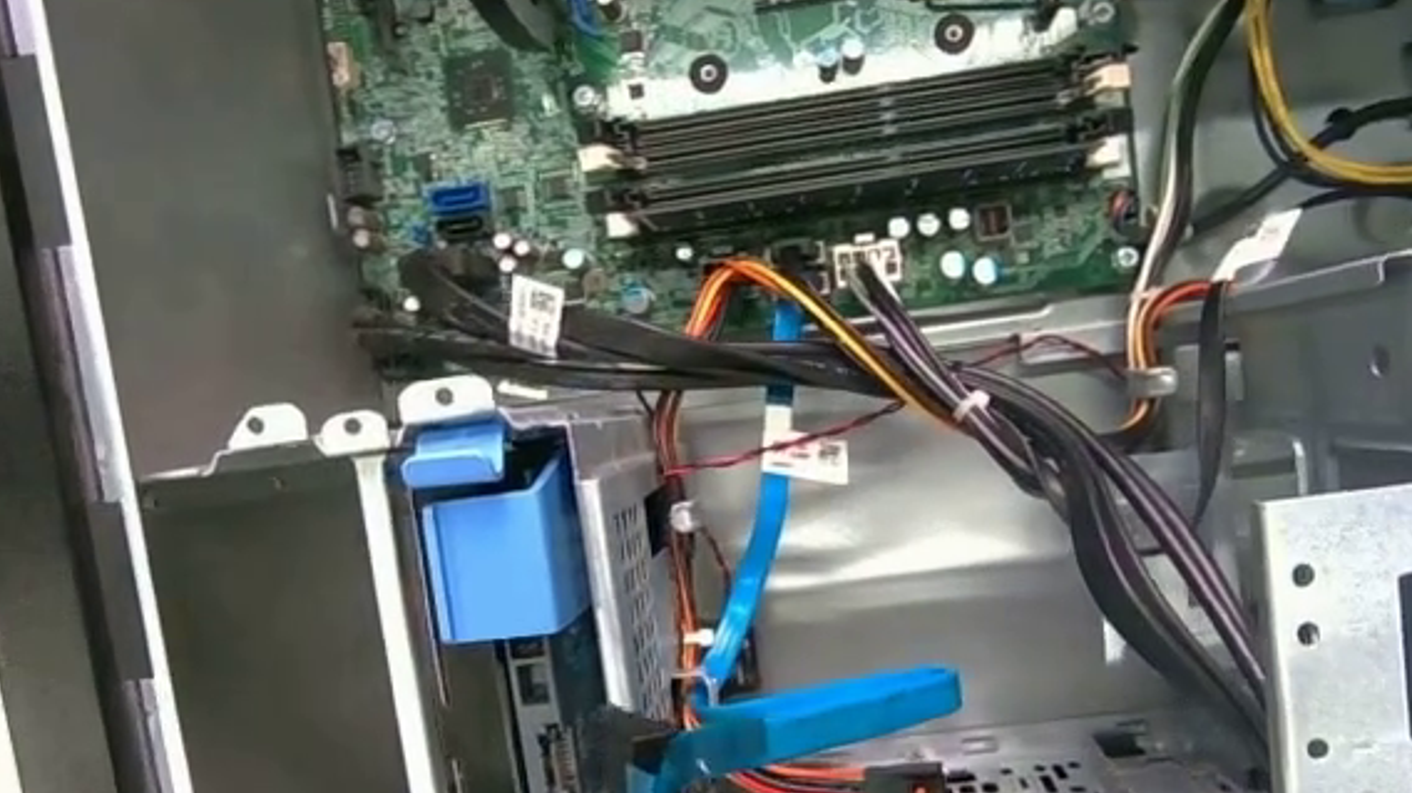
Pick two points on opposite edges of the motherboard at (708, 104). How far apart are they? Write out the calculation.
Physical size: about 24.3 cm
Edge pixels: (336, 104), (1129, 104)
Size in the image = 1129 - 336 = 793 px
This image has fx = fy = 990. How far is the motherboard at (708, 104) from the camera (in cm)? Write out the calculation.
Depth = focal length * physical size / size in the image = 990 * 24.3 / 793 = 30.3 cm
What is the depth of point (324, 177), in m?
0.298
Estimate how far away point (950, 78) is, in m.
0.290
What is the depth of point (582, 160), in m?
0.289
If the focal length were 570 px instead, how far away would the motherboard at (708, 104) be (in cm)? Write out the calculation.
Depth = focal length * physical size / size in the image = 570 * 24.3 / 793 = 17.5 cm
